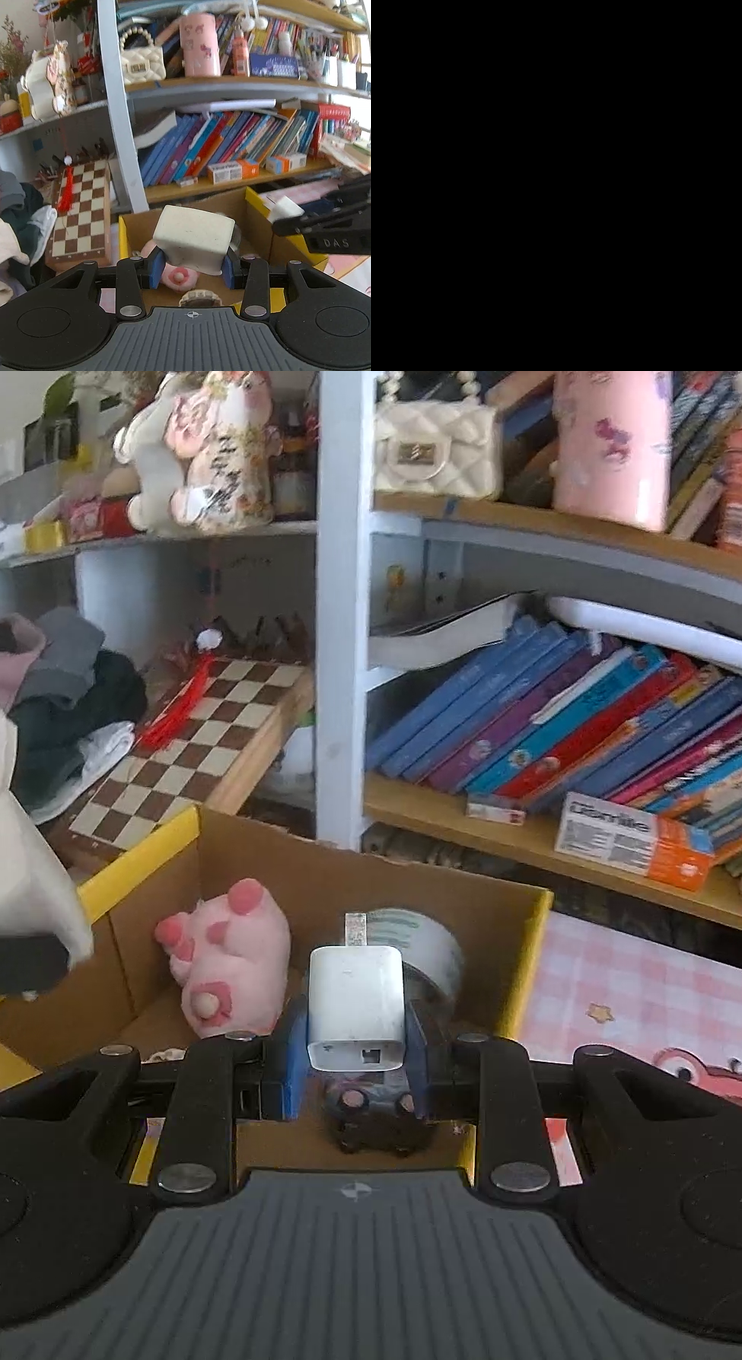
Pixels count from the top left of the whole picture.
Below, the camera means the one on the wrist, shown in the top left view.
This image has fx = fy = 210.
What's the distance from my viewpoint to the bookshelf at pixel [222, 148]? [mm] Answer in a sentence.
The camera is separated from the bookshelf at pixel [222, 148] by 611 mm.

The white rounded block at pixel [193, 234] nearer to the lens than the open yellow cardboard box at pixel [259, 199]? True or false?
true

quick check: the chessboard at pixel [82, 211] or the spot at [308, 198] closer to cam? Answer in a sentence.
From the camera's viewpoint, the closer of the chessboard at pixel [82, 211] and the spot at [308, 198] is the chessboard at pixel [82, 211].

